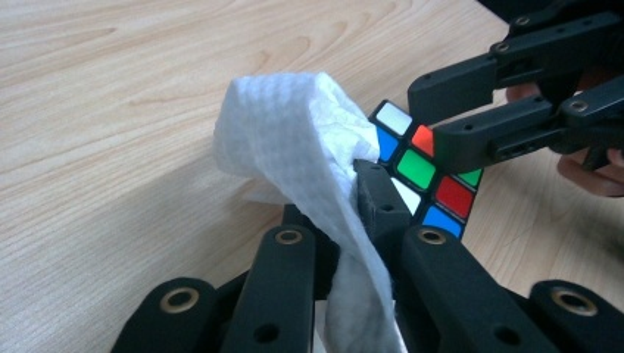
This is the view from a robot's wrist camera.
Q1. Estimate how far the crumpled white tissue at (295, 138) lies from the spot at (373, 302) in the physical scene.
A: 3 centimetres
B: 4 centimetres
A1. B

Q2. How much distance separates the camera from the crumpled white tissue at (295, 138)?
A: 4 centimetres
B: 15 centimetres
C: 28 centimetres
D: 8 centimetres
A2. D

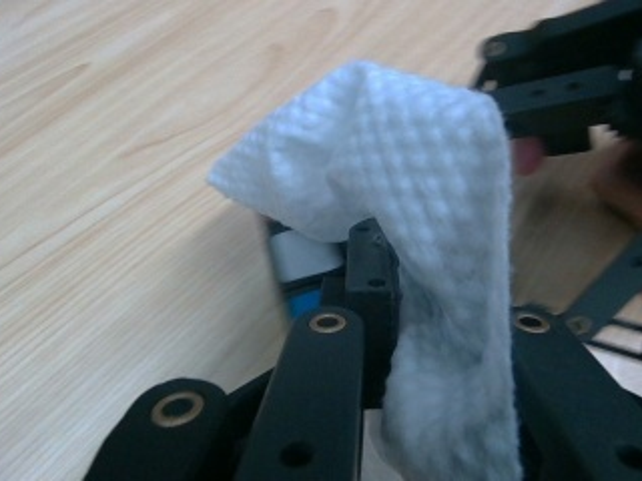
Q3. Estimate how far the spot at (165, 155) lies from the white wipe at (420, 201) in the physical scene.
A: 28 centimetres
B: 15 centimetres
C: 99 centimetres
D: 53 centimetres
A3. B

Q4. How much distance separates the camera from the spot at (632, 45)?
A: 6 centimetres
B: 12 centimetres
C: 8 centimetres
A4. B

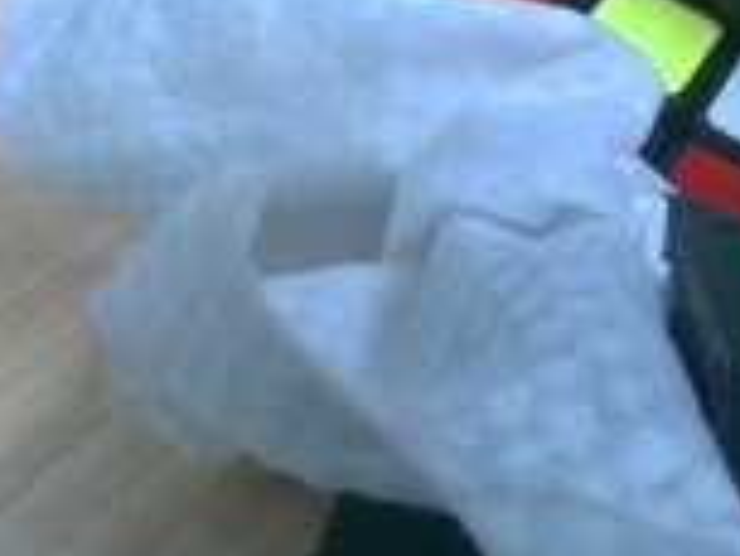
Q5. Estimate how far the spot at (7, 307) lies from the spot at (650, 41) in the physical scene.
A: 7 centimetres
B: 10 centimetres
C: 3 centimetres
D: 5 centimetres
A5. B

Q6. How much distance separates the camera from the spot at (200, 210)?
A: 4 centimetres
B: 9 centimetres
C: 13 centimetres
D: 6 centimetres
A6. B

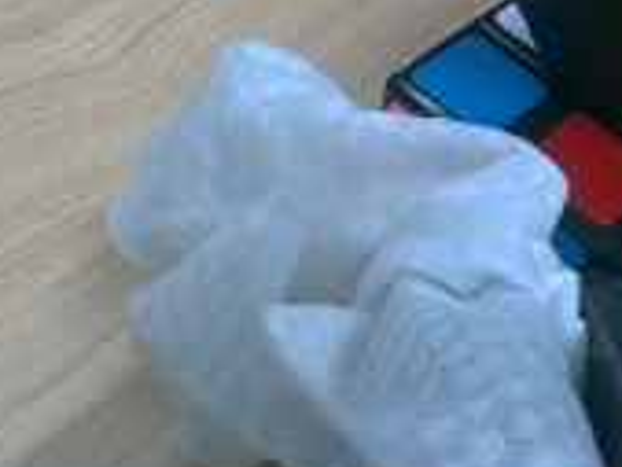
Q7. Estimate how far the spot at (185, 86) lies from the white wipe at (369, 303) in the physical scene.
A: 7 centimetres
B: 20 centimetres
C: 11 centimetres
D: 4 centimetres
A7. C

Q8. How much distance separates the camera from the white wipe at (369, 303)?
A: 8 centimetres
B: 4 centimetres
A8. A

